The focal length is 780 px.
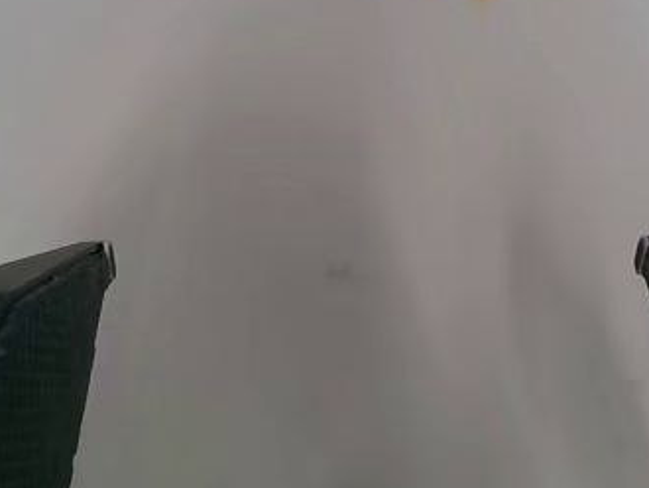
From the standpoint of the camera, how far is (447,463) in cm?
13.2

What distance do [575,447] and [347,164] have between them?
79mm

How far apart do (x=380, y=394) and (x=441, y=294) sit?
2.6 centimetres

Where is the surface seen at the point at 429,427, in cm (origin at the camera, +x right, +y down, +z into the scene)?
(1.8, 3.2, 13.6)

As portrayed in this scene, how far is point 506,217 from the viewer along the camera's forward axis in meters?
0.167

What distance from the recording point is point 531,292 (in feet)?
0.505

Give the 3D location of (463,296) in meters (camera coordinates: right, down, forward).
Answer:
(0.027, 0.010, 0.153)

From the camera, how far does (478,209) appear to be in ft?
0.554

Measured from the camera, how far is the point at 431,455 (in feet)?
0.435

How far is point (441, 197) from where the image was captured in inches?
6.75

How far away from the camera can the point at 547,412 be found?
5.38 inches

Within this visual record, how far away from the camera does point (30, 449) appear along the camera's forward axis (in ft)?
0.242

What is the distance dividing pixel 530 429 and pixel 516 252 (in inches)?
1.58

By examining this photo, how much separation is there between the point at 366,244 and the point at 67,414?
0.284 feet

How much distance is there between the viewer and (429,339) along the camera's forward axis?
147mm

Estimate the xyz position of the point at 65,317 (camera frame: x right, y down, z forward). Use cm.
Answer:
(-2.8, 0.8, 8.6)
